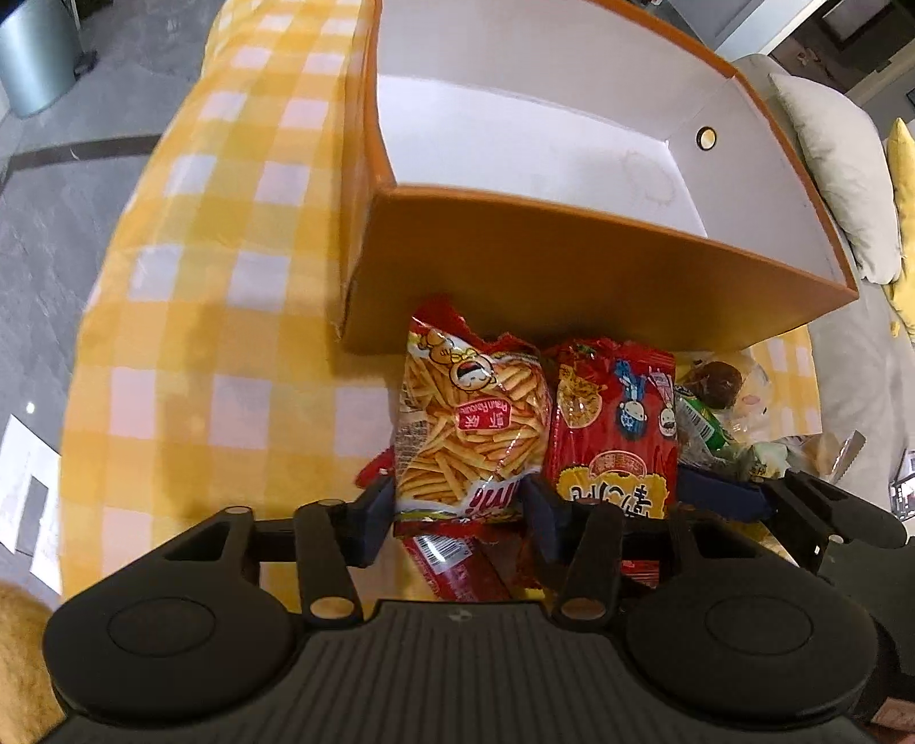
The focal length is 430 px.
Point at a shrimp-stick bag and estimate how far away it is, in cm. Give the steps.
Location: (471, 423)
Endpoints: (463, 521), (479, 337)
Size in pixels = √((479 − 463)² + (521 − 337)²) = 185 px
Physical size ≈ 6.3 cm
Depth = focal length × physical size / size in pixels = 430 × 6.3 / 185 = 14.6 cm
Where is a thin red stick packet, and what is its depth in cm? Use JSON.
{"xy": [451, 566], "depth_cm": 16.7}
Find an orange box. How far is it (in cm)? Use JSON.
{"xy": [572, 274], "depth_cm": 13.6}
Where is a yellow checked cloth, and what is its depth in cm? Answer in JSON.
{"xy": [189, 320], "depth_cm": 16.8}
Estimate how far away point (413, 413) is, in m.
0.149
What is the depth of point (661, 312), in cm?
18.0
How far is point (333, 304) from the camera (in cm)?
19.4
